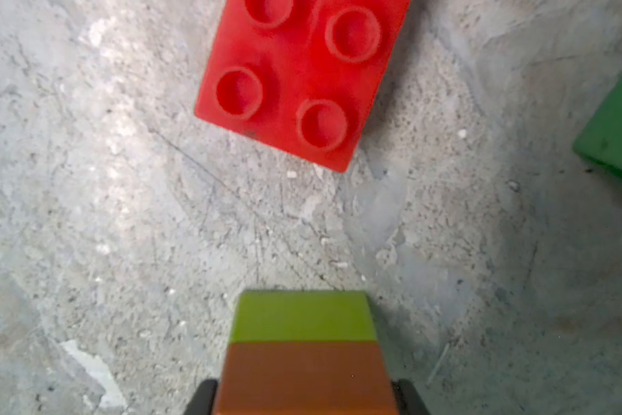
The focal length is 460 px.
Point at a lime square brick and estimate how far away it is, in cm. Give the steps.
Pixel: (277, 314)
Edges: (234, 316), (371, 315)
Size in pixels = √((371 - 234)² + (316 - 315)²) = 137 px
Physical size ≈ 3.1 cm
Distance = focal length × physical size / size in pixels = 460 × 3.1 / 137 = 10.4 cm
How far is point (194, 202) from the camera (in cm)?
11.3
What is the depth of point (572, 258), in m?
0.113
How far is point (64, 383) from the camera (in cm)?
12.3
